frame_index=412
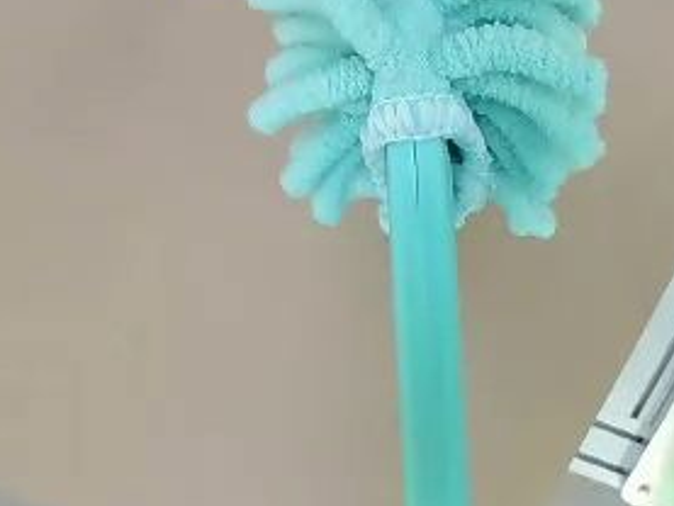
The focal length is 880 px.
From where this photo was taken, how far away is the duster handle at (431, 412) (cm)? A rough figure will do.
about 12 cm
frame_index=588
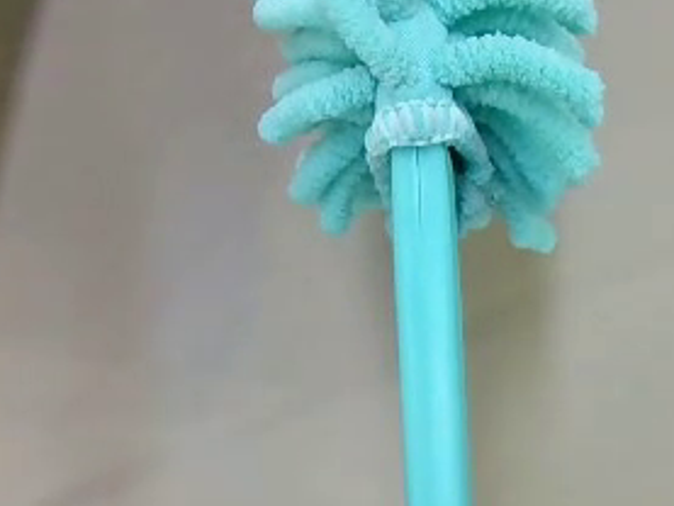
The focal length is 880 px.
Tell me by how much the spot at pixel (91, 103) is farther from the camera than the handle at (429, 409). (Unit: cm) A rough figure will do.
about 27 cm
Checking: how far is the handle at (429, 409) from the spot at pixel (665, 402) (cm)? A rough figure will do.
about 23 cm
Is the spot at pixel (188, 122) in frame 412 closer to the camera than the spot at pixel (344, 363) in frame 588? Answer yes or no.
no
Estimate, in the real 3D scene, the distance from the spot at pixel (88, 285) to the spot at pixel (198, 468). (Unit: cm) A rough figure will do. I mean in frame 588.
about 9 cm
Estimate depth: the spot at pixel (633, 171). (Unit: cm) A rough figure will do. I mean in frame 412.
about 42 cm
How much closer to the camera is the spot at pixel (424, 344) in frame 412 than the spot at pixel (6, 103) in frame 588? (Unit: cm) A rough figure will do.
28 cm
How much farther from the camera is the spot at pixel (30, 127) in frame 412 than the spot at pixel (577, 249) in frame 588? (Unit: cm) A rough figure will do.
11 cm
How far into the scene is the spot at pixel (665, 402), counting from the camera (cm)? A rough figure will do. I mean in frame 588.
about 32 cm
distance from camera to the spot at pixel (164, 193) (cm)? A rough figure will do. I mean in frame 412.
about 45 cm
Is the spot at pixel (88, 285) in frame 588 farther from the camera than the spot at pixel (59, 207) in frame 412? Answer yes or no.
no
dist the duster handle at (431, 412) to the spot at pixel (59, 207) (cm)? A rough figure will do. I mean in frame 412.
about 38 cm
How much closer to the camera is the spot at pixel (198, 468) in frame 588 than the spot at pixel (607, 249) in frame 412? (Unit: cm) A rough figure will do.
9 cm
